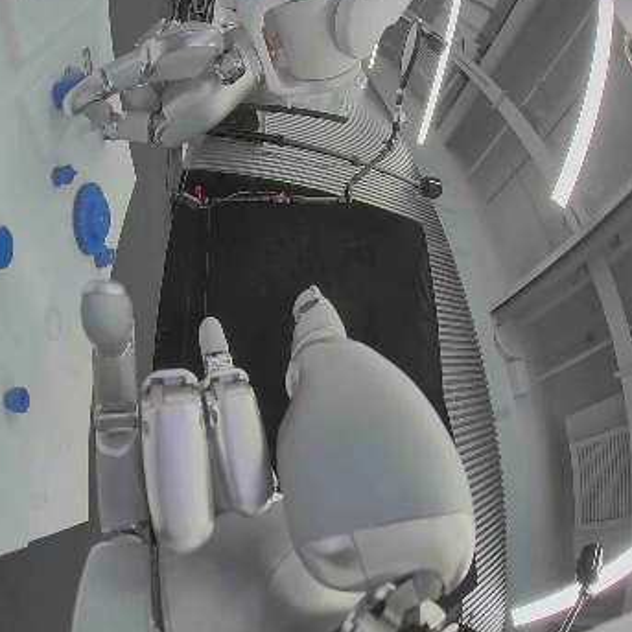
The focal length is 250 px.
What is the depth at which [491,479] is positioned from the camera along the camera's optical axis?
3.978ft

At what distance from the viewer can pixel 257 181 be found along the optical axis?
3.372 feet

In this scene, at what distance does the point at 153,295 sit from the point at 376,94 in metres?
3.098

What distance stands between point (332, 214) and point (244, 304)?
583 millimetres

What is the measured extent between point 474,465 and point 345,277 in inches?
45.09

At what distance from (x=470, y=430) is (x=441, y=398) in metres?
0.356

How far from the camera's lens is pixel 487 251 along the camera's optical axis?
210.3 centimetres

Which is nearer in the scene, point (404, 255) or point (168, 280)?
point (168, 280)

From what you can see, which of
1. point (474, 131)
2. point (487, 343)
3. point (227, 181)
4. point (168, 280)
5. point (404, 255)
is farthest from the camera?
point (474, 131)

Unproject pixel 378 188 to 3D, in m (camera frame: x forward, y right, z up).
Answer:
(1.560, 0.419, 0.674)

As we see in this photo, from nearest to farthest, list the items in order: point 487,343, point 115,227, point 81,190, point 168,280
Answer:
point 81,190
point 115,227
point 168,280
point 487,343

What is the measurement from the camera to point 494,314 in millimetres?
1752

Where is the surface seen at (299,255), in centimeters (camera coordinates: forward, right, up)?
(103.7, -6.8, 20.6)

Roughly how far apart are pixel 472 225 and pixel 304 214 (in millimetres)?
1924

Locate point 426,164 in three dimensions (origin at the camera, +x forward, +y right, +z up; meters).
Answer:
(2.232, 1.113, 1.218)

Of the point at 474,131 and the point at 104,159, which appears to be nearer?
the point at 104,159

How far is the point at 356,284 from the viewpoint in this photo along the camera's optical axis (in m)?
1.108

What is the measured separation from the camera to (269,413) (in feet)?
2.601

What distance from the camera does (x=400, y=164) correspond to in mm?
1997

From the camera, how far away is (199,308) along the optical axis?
81.0 centimetres

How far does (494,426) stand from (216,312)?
1740 millimetres

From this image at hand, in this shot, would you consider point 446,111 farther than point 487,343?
Yes

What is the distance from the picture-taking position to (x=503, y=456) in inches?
52.35
